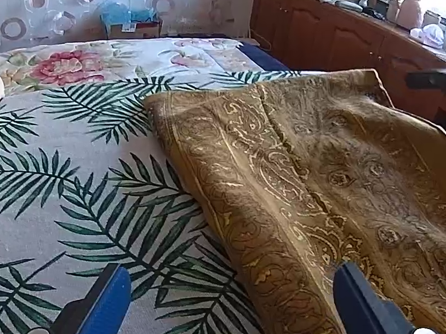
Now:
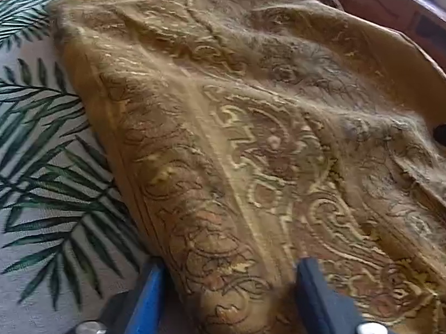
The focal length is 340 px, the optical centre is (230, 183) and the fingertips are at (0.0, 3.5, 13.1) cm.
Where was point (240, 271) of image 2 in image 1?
out of view
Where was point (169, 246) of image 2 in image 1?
[273, 328]
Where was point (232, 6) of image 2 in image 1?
[300, 97]
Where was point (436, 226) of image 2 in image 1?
out of view
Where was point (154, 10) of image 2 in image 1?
[236, 102]
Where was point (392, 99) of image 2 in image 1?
[427, 194]
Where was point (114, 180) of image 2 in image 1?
[236, 270]
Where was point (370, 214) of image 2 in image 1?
[406, 300]
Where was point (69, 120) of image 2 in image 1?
[193, 218]
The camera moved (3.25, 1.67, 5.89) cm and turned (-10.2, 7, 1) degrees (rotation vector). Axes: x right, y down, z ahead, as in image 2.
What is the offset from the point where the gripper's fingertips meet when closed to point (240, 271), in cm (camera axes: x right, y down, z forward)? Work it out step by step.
Same point in image 1: out of view, so can't triangulate
Depth by eye ≈ 11.0 cm
Right of the camera = (x − centre x) × depth / focal length = (240 − 230) × 11.0 / 340 = 0.3 cm
Down from the camera = (y − centre y) × depth / focal length = (271 − 183) × 11.0 / 340 = 2.8 cm
From the fingertips = (right, down, depth) − fingertips = (0.3, 2.8, 11.0) − (0.0, 3.5, 13.1) = (0.3, -0.7, -2.1) cm
Between the fingers? maybe
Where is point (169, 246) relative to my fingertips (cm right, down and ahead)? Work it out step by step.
Same point in image 1: (273, 328)
Lens distortion: too large to triangulate
Depth by eye ≈ 11.8 cm
Right of the camera = (x − centre x) × depth / focal length = (169 − 230) × 11.8 / 340 = -2.1 cm
Down from the camera = (y − centre y) × depth / focal length = (246 − 183) × 11.8 / 340 = 2.2 cm
From the fingertips = (right, down, depth) − fingertips = (-2.1, 2.2, 11.8) − (0.0, 3.5, 13.1) = (-2.1, -1.3, -1.3) cm
Between the fingers? maybe
